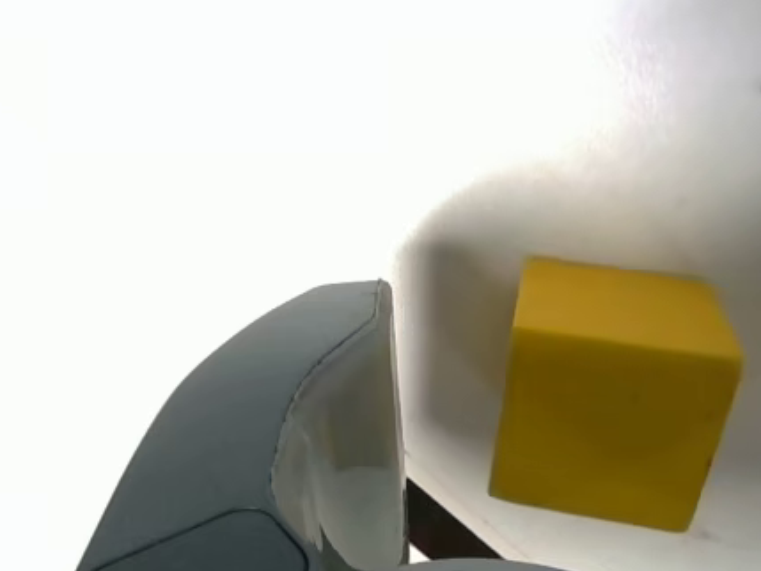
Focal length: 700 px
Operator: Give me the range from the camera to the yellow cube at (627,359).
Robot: I'd say 120 mm.
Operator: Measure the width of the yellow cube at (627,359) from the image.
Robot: Maybe 39 mm.
